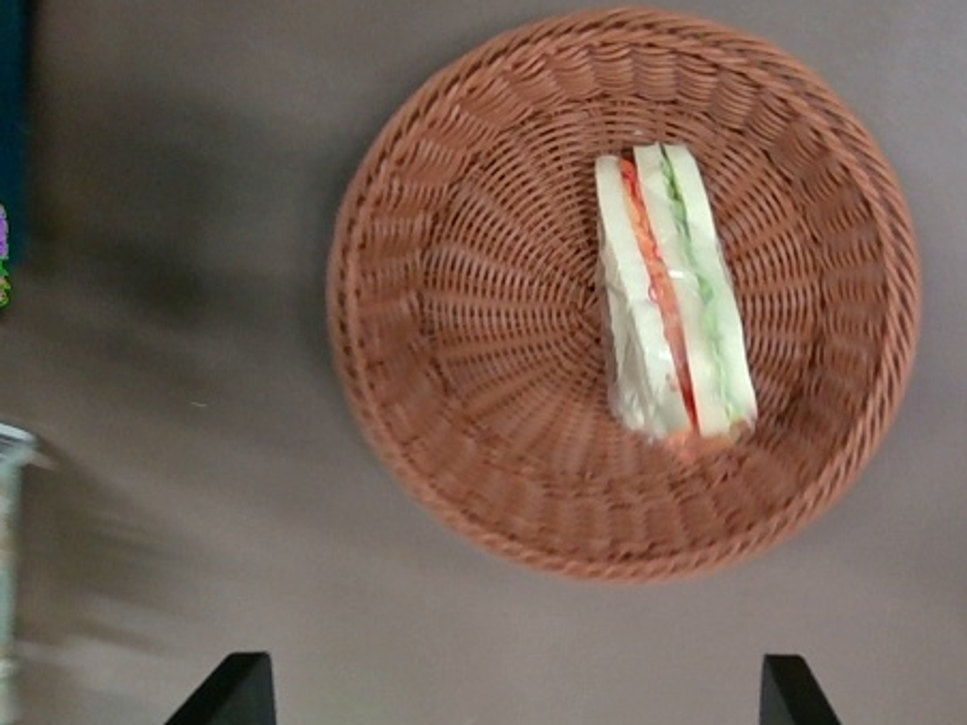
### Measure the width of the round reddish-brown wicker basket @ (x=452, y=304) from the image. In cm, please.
29.0cm

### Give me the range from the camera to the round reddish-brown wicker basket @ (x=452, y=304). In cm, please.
45.8cm

